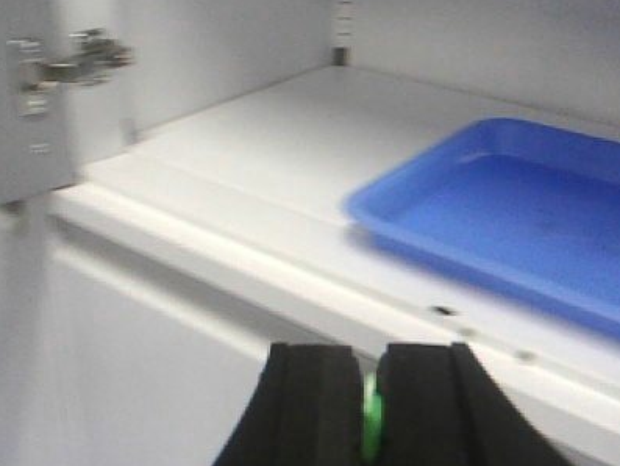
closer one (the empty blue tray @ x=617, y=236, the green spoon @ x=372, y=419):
green spoon
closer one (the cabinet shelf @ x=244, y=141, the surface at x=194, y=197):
surface at x=194, y=197
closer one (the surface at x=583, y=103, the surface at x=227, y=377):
surface at x=227, y=377
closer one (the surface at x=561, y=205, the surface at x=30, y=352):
surface at x=561, y=205
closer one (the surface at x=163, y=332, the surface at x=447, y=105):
surface at x=163, y=332
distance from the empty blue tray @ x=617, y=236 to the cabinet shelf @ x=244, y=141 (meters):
0.364
